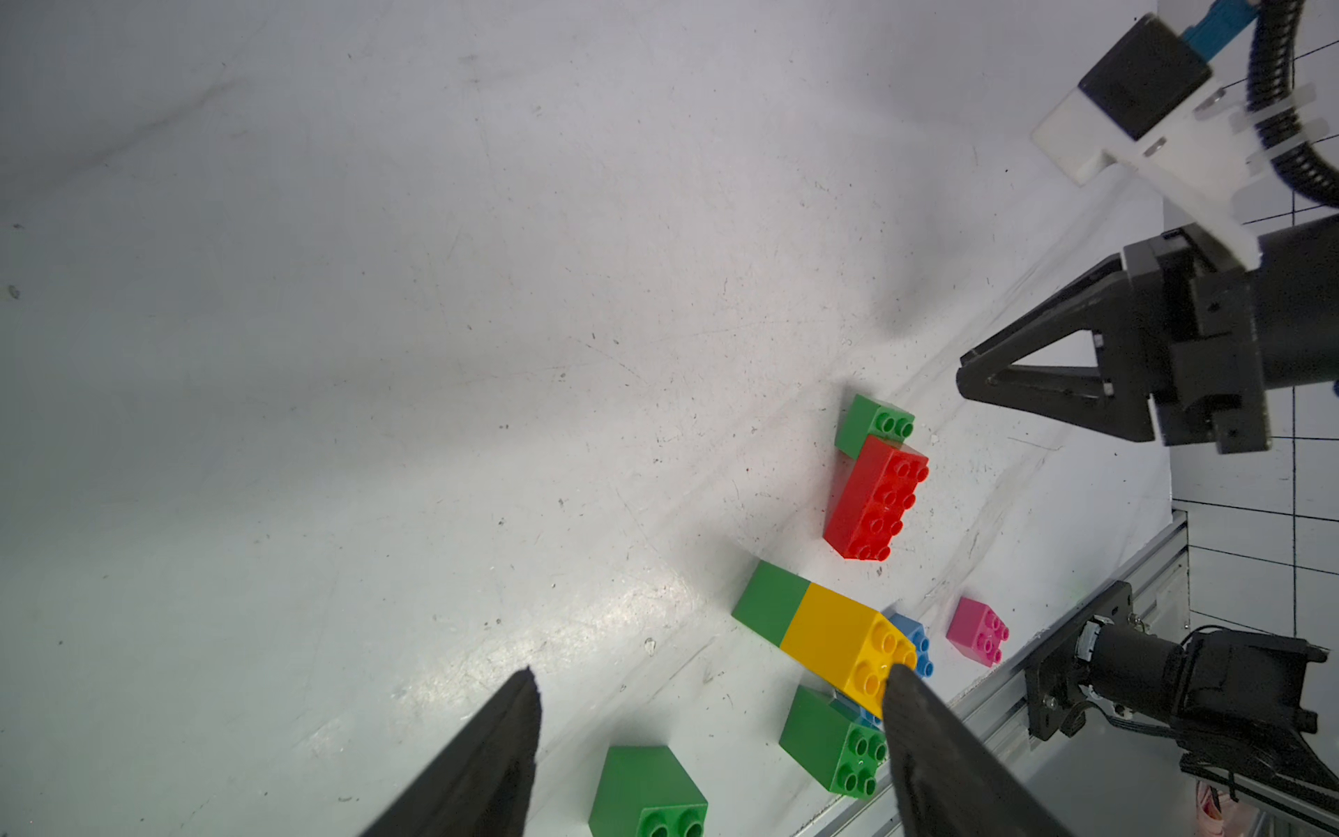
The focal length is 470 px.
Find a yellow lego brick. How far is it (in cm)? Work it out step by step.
Pixel: (844, 640)
Endpoints: (825, 680), (874, 610)
Size in pixels = √((874 - 825)² + (680 - 610)²) = 85 px
Physical size ≈ 3.2 cm
Depth = focal length × physical size / size in pixels = 470 × 3.2 / 85 = 17.7 cm
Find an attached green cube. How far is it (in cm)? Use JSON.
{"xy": [774, 594], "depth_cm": 22.8}
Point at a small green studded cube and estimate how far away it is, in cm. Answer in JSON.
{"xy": [872, 420], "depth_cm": 26.6}
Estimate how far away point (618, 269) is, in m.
0.208
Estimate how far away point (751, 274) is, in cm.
24.4
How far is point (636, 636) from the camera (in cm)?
21.6
